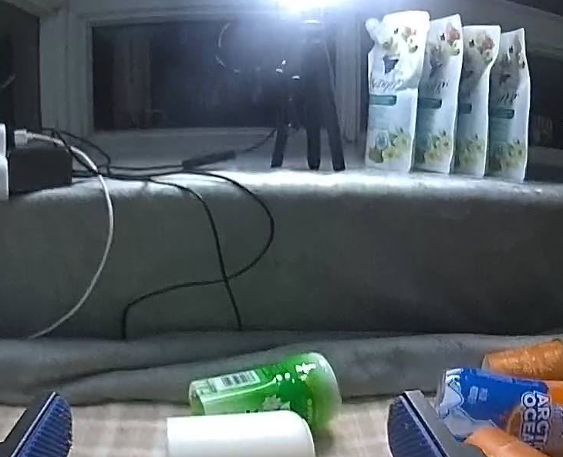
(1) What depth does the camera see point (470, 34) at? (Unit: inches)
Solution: About 24.5 inches.
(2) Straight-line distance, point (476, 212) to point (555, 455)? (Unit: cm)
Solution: Roughly 25.2 centimetres.
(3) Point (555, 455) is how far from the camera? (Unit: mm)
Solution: Estimated at 335 millimetres.
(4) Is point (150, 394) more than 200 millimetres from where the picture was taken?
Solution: Yes.
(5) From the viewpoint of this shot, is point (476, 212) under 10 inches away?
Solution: No.
